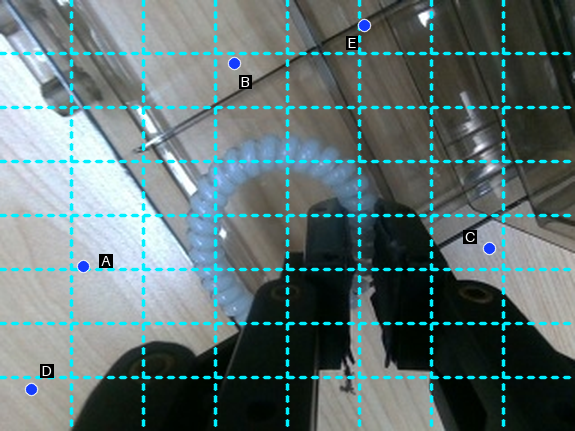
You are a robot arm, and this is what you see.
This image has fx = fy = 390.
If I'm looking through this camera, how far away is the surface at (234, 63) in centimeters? 13.3 centimeters.
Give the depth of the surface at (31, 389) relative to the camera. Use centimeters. 15.9 centimeters.
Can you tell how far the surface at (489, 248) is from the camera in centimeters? 16.0 centimeters.
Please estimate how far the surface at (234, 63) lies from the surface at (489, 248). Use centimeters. 12.6 centimeters.
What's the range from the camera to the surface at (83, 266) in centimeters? 14.8 centimeters.
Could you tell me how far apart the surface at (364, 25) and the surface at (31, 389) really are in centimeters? 18.4 centimeters.
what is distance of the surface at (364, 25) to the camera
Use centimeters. 13.2 centimeters.
